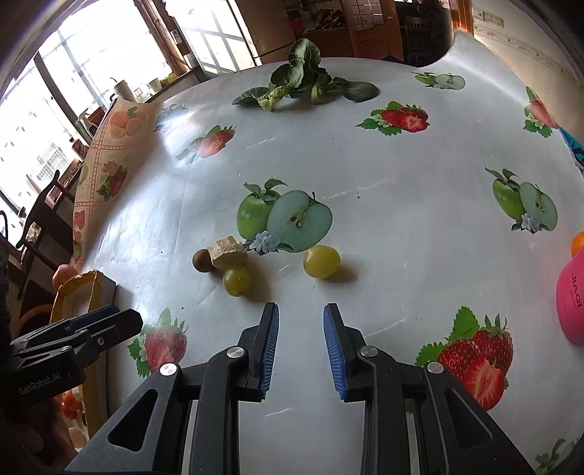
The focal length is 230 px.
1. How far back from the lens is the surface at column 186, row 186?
0.256 m
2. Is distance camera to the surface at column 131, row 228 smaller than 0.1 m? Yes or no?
no
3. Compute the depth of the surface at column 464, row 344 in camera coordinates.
0.106 m
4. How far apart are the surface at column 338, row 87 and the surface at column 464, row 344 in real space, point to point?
0.345 m
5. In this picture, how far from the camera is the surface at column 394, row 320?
0.134 m
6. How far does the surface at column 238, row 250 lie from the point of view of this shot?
0.176 m
